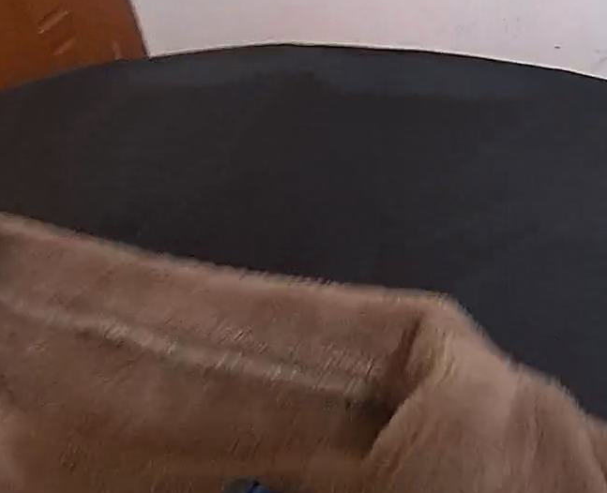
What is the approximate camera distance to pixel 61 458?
0.142 metres

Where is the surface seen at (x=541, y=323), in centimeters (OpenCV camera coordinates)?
(6.2, 2.0, 14.2)

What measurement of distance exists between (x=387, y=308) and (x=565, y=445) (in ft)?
0.160

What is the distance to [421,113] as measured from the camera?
0.715 feet

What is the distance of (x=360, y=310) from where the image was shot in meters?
0.129

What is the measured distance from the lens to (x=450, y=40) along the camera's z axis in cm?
140.4

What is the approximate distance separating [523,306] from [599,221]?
42mm

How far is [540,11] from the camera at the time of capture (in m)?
1.241

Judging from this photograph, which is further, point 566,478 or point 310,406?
point 310,406

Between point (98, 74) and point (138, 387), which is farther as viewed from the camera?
point (98, 74)

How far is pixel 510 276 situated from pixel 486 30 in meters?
1.363

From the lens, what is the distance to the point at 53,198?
244 mm

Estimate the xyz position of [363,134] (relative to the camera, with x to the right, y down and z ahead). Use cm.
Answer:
(2.1, -4.2, 21.7)

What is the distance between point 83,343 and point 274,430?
70 millimetres

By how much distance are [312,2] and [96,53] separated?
2.355 ft

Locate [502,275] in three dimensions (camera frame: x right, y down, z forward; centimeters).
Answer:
(5.6, 0.8, 15.6)

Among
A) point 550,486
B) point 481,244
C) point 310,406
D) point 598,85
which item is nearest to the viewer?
point 550,486

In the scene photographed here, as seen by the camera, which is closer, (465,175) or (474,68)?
(465,175)

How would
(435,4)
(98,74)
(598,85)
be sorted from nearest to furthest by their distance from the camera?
(598,85), (98,74), (435,4)

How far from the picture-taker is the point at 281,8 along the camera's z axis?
1.537m

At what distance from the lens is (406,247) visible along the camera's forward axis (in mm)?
173

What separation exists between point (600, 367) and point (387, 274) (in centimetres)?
6.6

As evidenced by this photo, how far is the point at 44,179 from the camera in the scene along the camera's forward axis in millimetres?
257
